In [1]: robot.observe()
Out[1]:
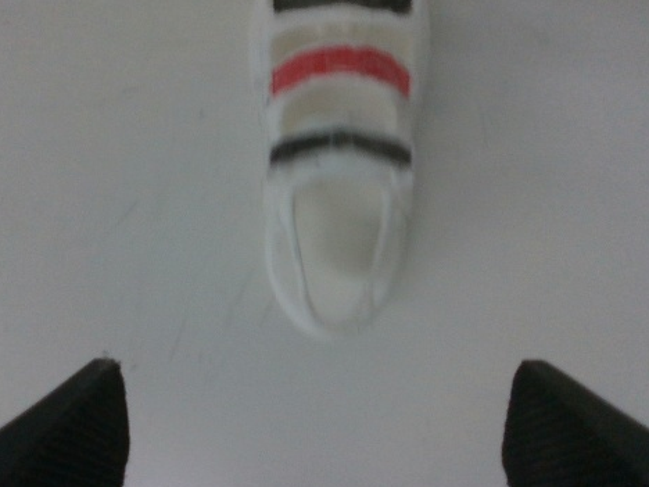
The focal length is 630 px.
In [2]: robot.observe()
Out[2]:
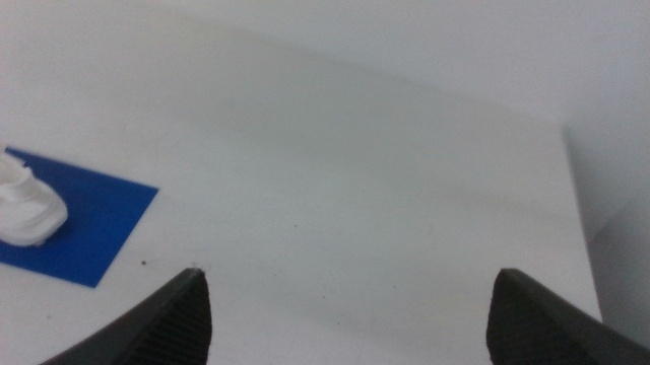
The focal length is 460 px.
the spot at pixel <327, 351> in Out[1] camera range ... 0.230 m
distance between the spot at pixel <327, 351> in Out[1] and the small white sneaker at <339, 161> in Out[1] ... 0.075 m
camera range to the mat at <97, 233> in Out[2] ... 0.351 m
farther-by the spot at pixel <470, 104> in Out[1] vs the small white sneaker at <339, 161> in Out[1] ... 0.031 m
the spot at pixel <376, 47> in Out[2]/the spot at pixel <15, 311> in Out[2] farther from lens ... The spot at pixel <376, 47> in Out[2]
